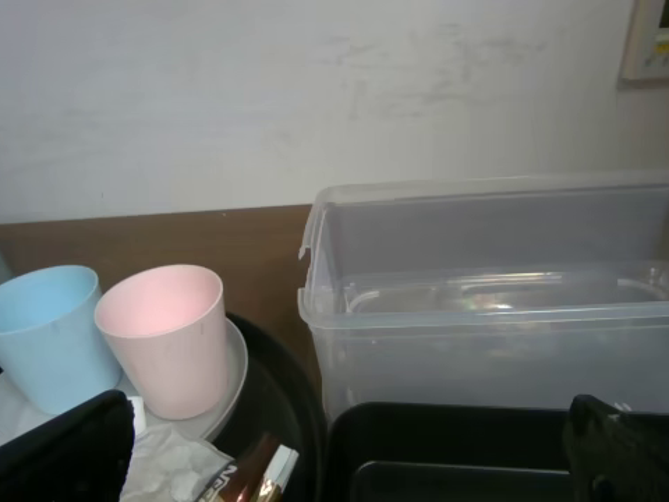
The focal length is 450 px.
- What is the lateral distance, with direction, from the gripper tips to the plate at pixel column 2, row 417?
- 24cm to the left
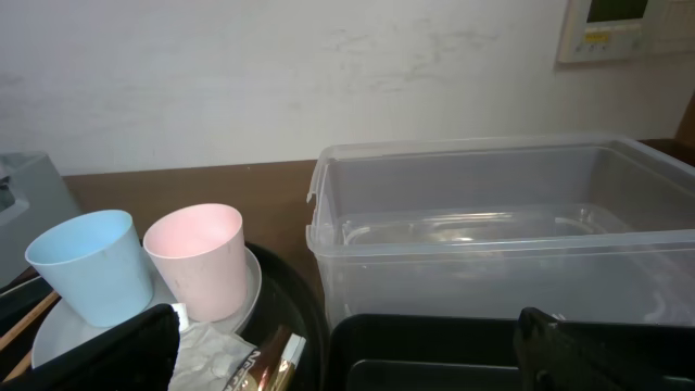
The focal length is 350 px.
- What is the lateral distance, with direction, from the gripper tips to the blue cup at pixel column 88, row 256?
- 19cm to the left
